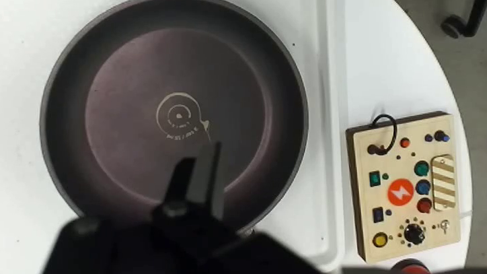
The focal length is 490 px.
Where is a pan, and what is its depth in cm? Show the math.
Pixel: (174, 109)
Endpoints: (42, 107), (307, 113)
Span in the image = sqrt((307 - 42)^2 + (113 - 107)^2) = 265 px
True span: about 30.4 cm
Depth = focal length * true span / span in the image = 490 * 30.4 / 265 = 56.2 cm
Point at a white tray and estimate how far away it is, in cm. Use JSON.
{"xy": [7, 129], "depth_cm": 59.4}
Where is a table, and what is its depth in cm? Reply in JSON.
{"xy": [376, 28], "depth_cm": 65.0}
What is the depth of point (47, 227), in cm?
62.6
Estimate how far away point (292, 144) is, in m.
0.617
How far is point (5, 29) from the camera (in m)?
0.571
